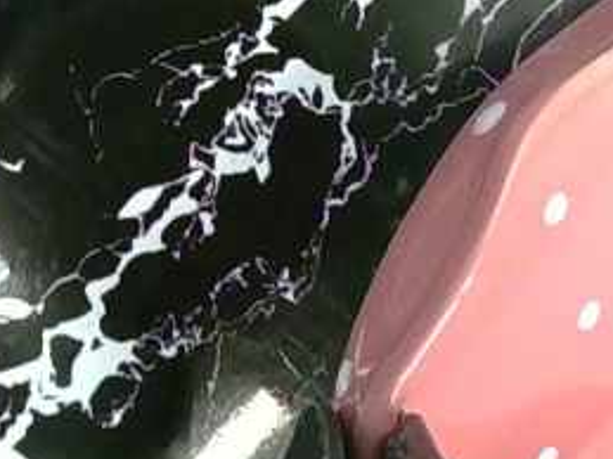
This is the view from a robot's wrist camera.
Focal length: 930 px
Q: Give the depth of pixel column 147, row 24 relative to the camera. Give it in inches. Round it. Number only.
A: 11
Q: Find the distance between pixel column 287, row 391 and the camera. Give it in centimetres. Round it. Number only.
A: 34
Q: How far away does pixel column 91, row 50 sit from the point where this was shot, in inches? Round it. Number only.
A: 11
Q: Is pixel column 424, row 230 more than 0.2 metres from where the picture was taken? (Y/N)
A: N
